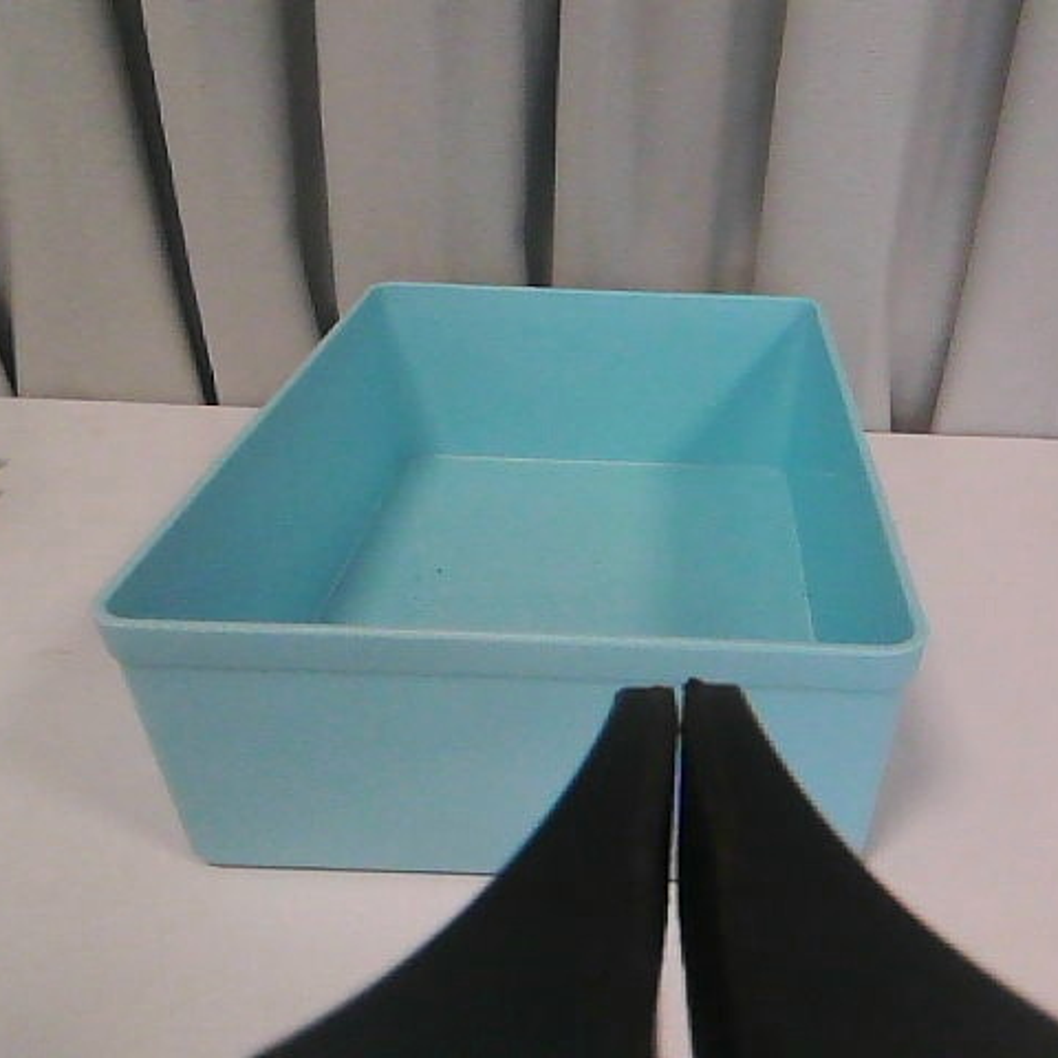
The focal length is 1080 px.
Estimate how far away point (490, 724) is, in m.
0.318
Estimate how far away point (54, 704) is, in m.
0.424
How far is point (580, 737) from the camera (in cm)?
32.0
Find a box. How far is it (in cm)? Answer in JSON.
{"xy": [516, 505], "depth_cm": 56.5}
